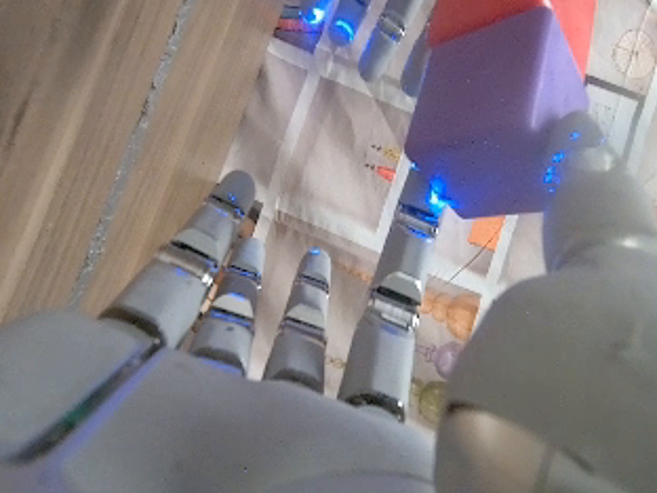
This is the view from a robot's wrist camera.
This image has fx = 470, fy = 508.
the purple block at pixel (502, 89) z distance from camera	12.2 centimeters
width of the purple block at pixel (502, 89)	5.1 centimeters
